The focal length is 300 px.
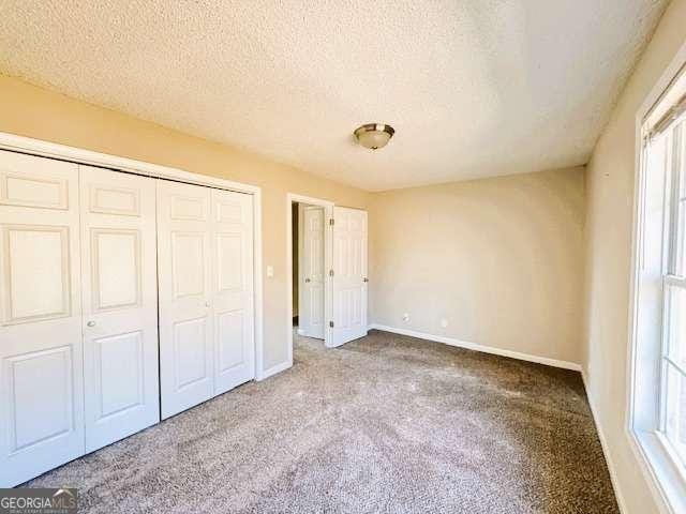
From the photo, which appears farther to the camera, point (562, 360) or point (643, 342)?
point (562, 360)

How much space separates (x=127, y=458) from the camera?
1.99 m

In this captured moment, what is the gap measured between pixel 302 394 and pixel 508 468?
5.73ft

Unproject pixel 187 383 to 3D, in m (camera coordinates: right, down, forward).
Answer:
(-1.37, 1.12, 2.62)

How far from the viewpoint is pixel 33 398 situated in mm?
1829

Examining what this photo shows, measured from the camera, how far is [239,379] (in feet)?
10.0

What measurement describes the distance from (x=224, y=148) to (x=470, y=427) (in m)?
3.25

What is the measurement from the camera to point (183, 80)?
1765 millimetres

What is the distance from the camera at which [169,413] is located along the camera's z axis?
249 centimetres

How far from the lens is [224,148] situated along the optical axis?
285 centimetres

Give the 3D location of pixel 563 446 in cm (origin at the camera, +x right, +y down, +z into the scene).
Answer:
(156, 134, 211)

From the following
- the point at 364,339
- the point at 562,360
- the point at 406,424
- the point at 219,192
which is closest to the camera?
the point at 406,424

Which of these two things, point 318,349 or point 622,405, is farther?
point 318,349

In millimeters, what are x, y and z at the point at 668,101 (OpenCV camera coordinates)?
(1303, -625, 1191)

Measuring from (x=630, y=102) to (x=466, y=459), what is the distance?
7.83 feet

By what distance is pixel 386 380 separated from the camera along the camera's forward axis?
3.20 meters

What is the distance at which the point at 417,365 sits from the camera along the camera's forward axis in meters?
3.60

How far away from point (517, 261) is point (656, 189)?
2629mm

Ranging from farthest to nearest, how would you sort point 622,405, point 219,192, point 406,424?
point 219,192 → point 406,424 → point 622,405

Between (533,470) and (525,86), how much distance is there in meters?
2.37

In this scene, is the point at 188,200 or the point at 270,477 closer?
the point at 270,477

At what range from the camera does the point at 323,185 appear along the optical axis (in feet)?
13.3

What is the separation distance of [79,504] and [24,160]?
2000 mm
